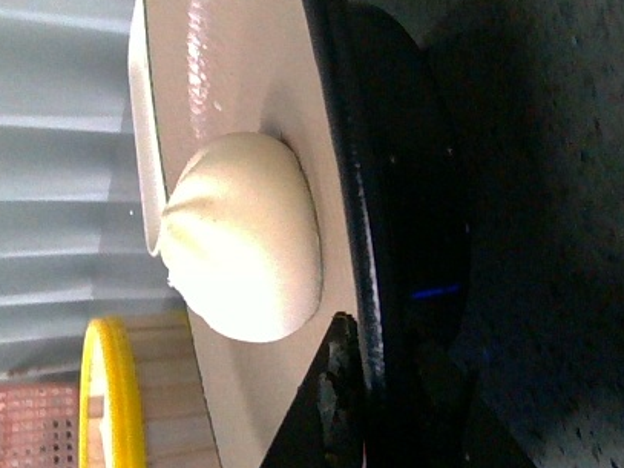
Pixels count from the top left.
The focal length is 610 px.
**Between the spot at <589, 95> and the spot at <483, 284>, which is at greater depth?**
spot at <483, 284>

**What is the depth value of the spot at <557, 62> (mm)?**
138

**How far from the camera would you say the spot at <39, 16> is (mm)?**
607

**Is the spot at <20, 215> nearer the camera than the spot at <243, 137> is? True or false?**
False.

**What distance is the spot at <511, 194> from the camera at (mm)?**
152

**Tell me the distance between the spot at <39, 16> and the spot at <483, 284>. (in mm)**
599

